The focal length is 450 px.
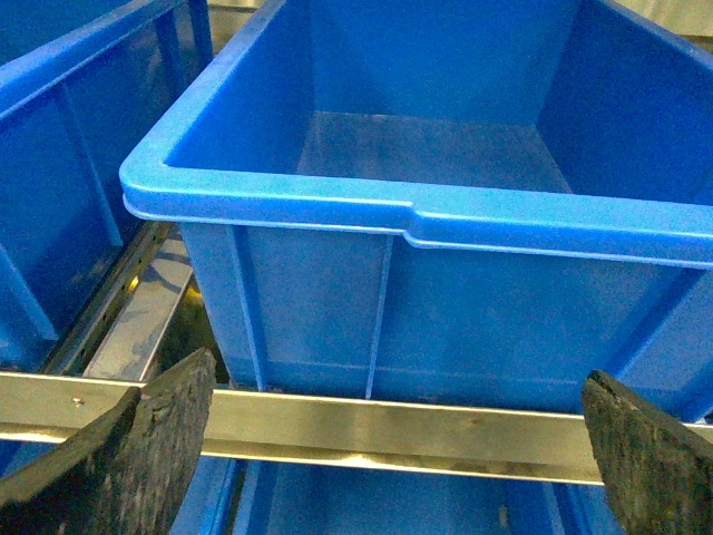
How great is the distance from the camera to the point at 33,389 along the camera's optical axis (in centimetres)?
25.5

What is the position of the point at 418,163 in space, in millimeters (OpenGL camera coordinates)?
(72, 128, -516)

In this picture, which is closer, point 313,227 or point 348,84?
point 313,227

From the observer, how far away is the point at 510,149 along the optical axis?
0.54m

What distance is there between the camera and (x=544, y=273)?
7.12 inches

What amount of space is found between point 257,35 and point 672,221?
28.2cm

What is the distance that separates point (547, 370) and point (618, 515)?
0.15 m

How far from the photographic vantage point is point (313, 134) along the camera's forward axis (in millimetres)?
552

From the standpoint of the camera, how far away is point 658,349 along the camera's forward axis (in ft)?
0.70

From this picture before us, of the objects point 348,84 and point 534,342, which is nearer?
point 534,342

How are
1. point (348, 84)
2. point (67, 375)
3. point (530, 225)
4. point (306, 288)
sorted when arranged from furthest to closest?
point (348, 84), point (67, 375), point (306, 288), point (530, 225)

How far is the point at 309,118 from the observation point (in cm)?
55.9

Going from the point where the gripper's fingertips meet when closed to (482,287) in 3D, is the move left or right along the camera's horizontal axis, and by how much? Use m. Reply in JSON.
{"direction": "right", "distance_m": 0.045}

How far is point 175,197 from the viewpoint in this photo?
159 mm

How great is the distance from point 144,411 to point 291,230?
105 millimetres

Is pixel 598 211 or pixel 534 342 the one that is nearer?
pixel 598 211

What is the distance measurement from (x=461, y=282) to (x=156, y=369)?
0.648ft

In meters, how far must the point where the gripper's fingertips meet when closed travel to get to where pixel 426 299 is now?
0.10

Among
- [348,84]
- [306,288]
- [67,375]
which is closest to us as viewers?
[306,288]

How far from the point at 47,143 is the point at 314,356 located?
0.21 metres

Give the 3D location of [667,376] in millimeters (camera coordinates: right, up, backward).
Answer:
(162, -53, -229)

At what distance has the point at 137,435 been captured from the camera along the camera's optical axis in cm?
7.4

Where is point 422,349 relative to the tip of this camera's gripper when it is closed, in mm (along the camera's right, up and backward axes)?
(25, -18, -128)

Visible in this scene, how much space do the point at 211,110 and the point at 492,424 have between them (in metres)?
0.23

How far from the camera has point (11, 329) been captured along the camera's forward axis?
259mm

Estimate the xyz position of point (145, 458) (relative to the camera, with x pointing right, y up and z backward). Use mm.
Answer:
(-35, -31, -73)

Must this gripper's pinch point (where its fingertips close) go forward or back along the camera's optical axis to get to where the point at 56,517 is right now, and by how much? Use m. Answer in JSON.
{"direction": "back", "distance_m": 0.042}
